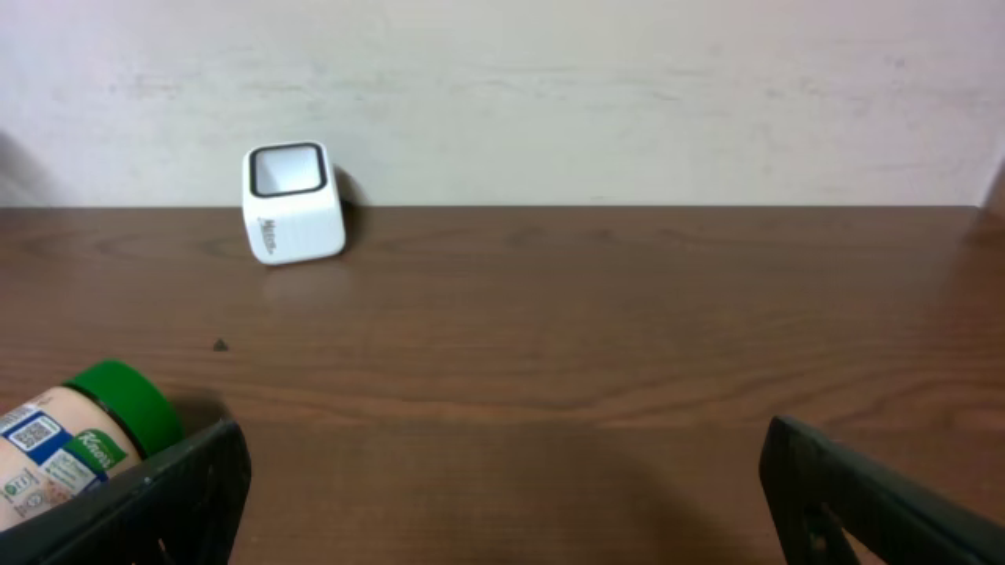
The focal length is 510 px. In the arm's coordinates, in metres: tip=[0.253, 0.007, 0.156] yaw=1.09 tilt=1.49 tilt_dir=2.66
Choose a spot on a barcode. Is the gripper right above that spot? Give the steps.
Barcode: pixel (40, 430)
Spot straight below the gripper: below the image
Gap right in the image: about -0.208 m
Gap up in the image: about 0.098 m
Image right, in the arm's axes = (cos(yaw), sin(yaw)) = (cos(1.09), sin(1.09)) = (0.462, 0.887)
Image up, in the arm's axes = (-sin(yaw), cos(yaw)) = (-0.887, 0.462)
Move = gap right * image right + gap up * image up = -0.208 * (0.462, 0.887) + 0.098 * (-0.887, 0.462) = (-0.183, -0.139) m
New position = tip + move = (0.253, 0.007) + (-0.183, -0.139) = (0.070, -0.132) m
Distance to move = sqrt((-0.183)^2 + (-0.139)^2) = 0.230 m
Lined up (within 0.02 m)? 0.230 >= 0.02, so no
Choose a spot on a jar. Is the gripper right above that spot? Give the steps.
Jar: pixel (99, 422)
Spot straight below the gripper: below the image
Gap right in the image: about -0.196 m
Gap up in the image: about 0.111 m
Image right, in the arm's axes = (cos(yaw), sin(yaw)) = (cos(1.09), sin(1.09)) = (0.462, 0.887)
Image up, in the arm's axes = (-sin(yaw), cos(yaw)) = (-0.887, 0.462)
Move = gap right * image right + gap up * image up = -0.196 * (0.462, 0.887) + 0.111 * (-0.887, 0.462) = (-0.189, -0.123) m
New position = tip + move = (0.253, 0.007) + (-0.189, -0.123) = (0.064, -0.116) m
Distance to move = sqrt((-0.189)^2 + (-0.123)^2) = 0.225 m
Lined up (within 0.02 m)? 0.225 >= 0.02, so no
